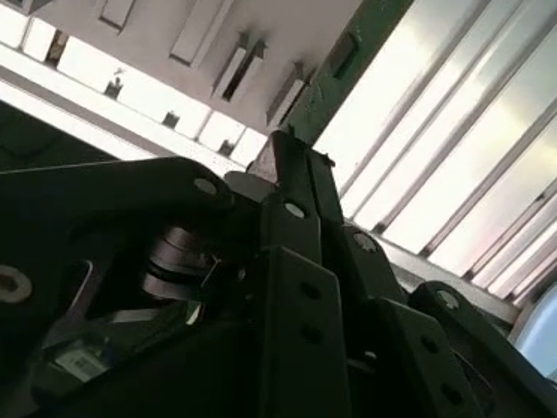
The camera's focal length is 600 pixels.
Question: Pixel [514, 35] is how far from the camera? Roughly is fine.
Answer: approximately 343 millimetres

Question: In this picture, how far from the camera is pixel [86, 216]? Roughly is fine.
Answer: approximately 91 millimetres

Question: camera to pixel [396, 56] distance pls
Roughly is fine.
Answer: approximately 350 millimetres

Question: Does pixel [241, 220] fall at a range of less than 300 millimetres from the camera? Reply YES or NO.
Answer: YES

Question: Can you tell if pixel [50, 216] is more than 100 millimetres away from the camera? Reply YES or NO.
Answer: NO

